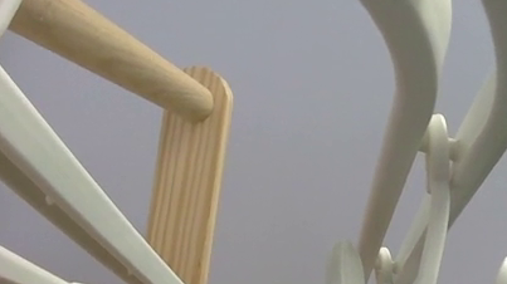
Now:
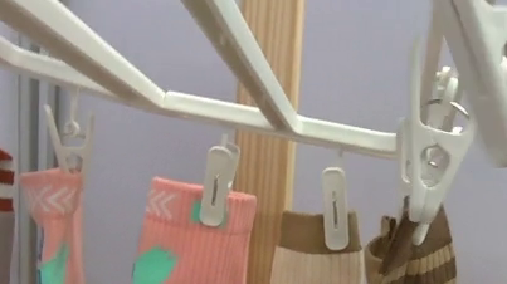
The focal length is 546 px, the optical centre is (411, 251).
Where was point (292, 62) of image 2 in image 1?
[204, 238]
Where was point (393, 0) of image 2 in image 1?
[309, 167]
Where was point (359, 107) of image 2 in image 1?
[271, 265]
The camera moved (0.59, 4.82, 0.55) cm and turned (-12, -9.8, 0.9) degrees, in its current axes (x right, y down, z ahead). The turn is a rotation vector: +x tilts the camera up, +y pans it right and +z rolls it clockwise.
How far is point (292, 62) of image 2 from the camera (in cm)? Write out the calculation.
In image 1: (204, 238)
Lens distortion: small
Corrected for the turn = (204, 238) rotated by (12, 9.8, -0.9) degrees = (301, 127)
Disparity in y = 127 - 62 = 65 px
Pixels from centre = 127 - 251 = -124 px
Depth = (focal length * move down - pixels from centre * move ahead) / disparity = (546 * 4.82 - (-124) * 0.55) / 65 = (2631.72 - (-68.2)) / 65 = 2699.92 / 65 = 41.5 cm
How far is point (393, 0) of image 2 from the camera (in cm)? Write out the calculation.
In image 1: (309, 167)
Lens distortion: small
Corrected for the turn = (309, 167) rotated by (12, 9.8, -0.9) degrees = (399, 48)
Disparity in y = 48 - 0 = 48 px
Pixels from centre = 48 - 251 = -203 px
Depth = (focal length * move down - pixels from centre * move ahead) / disparity = (546 * 4.82 - (-203) * 0.55) / 48 = (2631.72 - (-111.65)) / 48 = 2743.37 / 48 = 57.2 cm
